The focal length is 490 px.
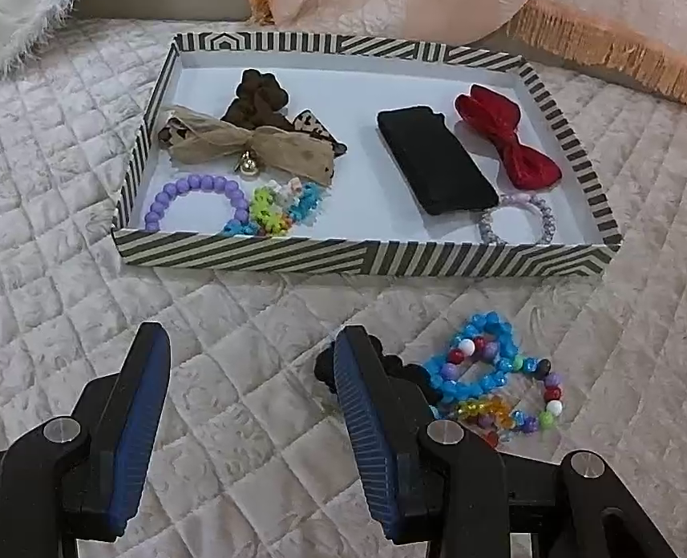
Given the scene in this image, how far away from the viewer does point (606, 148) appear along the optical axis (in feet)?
1.36

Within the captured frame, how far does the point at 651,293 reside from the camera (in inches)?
12.79

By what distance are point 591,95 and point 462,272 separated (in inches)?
12.73

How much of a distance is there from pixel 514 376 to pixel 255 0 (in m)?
0.43

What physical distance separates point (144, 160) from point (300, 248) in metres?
0.13

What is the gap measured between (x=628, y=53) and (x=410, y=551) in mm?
541

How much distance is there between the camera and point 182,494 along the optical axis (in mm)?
211

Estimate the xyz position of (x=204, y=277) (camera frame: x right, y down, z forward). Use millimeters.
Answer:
(-82, 0, 286)

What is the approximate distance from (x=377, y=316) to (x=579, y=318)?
0.14 m

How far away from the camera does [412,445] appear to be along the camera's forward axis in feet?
0.27

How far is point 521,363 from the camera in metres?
0.27

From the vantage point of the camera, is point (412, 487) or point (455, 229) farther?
point (455, 229)

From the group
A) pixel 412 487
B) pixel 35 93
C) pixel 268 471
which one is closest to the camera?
pixel 412 487

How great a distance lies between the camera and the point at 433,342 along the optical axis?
283 mm

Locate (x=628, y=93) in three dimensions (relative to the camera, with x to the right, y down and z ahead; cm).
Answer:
(35.1, -20.3, 49.1)

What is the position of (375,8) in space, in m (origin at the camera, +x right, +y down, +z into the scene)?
(0.042, -0.270, 0.448)

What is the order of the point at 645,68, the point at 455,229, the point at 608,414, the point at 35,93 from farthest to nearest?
1. the point at 645,68
2. the point at 35,93
3. the point at 455,229
4. the point at 608,414

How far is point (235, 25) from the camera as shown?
48.6 centimetres

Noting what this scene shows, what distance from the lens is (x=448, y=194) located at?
0.32 m

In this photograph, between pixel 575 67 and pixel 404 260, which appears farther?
pixel 575 67

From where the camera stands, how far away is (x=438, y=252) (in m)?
0.28

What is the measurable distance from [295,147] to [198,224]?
83 millimetres

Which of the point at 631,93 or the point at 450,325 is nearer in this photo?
the point at 450,325
